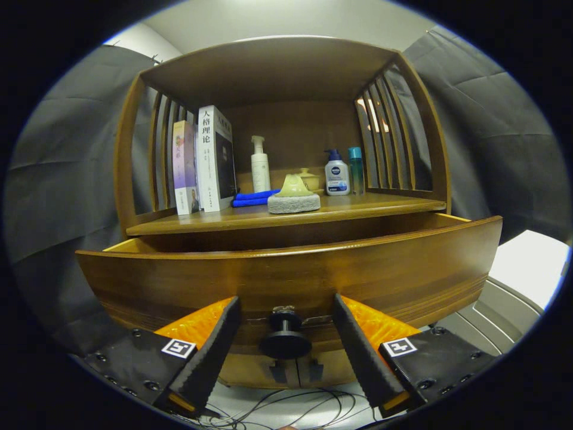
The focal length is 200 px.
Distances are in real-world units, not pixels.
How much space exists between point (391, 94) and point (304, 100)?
0.994 feet

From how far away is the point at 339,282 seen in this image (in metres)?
0.135

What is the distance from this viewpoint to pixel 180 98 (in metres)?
0.389

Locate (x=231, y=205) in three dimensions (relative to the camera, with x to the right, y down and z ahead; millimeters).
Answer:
(-120, -25, 415)

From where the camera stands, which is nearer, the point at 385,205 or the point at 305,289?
the point at 305,289

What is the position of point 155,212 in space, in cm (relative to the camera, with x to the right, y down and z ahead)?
(-26.4, -0.9, 33.2)

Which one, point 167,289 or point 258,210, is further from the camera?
point 258,210

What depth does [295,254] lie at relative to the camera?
0.426ft

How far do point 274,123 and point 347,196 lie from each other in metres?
0.348

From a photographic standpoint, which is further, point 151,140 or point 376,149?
point 376,149

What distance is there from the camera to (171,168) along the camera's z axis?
1.204 ft

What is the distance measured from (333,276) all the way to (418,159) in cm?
108.8

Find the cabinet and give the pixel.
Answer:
(285, 239)

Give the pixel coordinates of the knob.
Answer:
(285,340)

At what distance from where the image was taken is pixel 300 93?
1.570 ft

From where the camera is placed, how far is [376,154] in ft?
1.507

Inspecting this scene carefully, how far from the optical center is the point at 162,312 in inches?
5.48

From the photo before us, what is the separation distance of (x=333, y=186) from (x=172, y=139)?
0.407m

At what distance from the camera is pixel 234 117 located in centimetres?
54.2
